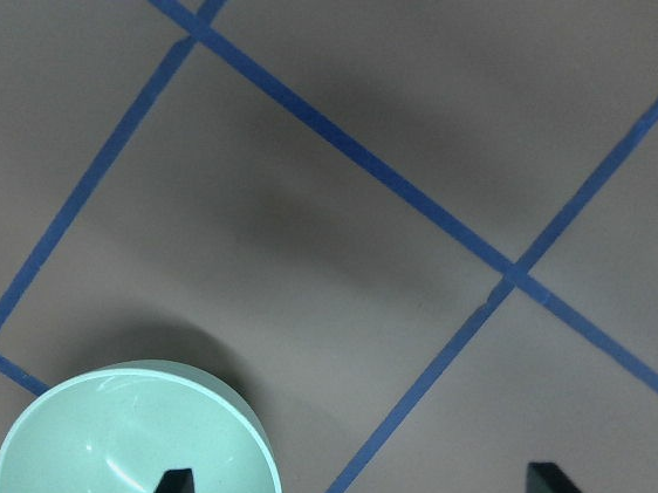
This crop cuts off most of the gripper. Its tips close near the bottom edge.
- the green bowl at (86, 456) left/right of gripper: Left
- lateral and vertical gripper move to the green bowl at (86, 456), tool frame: Left: 15.1 cm and down: 6.5 cm
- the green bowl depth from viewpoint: 32.6 cm
